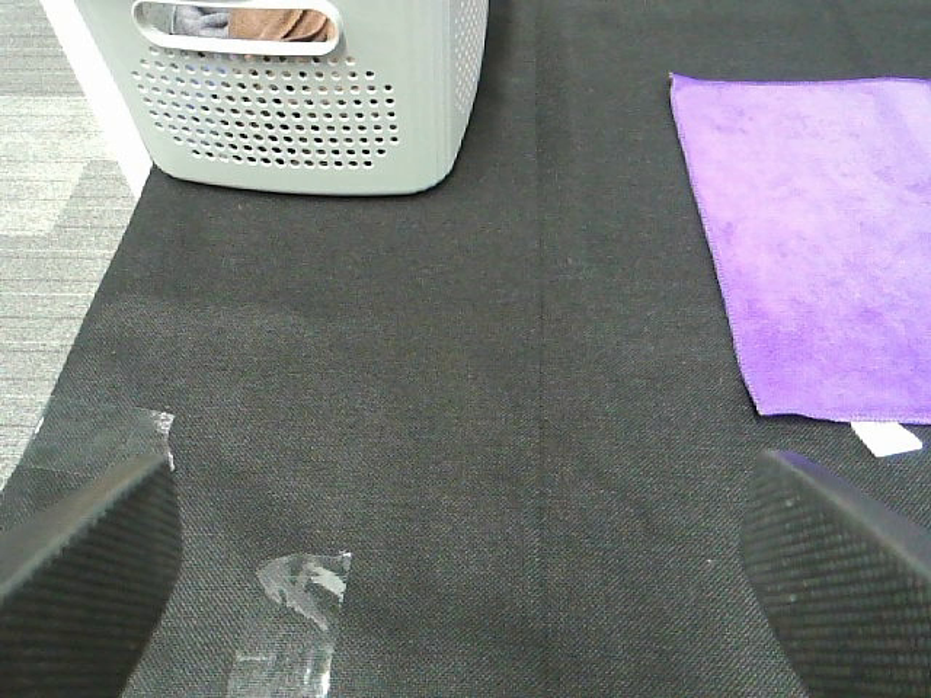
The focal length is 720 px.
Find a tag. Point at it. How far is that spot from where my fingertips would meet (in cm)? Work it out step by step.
Where the fingertips would meet: at (462, 505), depth ≈ 12.1 cm
Tag: at (888, 435), depth ≈ 37.2 cm
Ahead = object depth - fingertip depth = 37.2 - 12.1 = 25.1 cm
Right of the fingertips ≈ 21.8 cm
Down from the fingertips ≈ 2.9 cm
Distance = sqrt(ahead^2 + right^2 + down^2) = sqrt(25.1^2 + 21.8^2 + 2.9^2) = 33.4 cm
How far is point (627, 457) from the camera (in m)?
0.367
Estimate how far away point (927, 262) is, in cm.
44.2
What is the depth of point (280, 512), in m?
0.350
